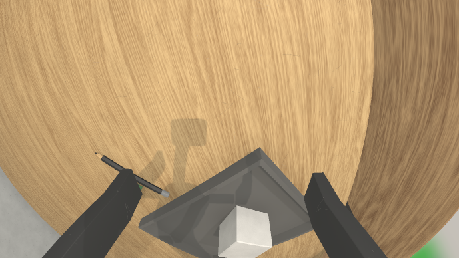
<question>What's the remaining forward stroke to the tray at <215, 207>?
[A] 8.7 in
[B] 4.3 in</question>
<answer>[B]</answer>
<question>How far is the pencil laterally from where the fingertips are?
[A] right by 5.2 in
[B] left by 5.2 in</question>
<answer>[B]</answer>
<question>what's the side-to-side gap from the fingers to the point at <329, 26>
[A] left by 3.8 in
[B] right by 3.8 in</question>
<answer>[B]</answer>
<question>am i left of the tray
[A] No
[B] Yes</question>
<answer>[A]</answer>
